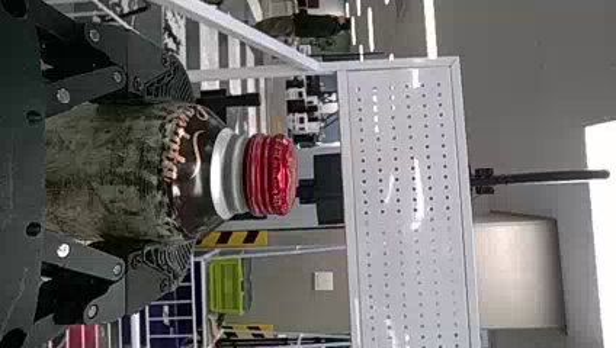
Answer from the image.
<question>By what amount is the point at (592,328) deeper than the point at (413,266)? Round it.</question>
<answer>The point at (592,328) is farther by 1.3 meters.</answer>
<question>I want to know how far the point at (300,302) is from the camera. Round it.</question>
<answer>Looks like 2.1 meters.</answer>
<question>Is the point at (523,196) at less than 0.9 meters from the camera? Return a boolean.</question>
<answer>False</answer>
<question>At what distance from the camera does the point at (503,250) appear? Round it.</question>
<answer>2.0 meters from the camera.</answer>
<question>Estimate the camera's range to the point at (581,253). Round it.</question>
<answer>1.8 meters, roughly.</answer>
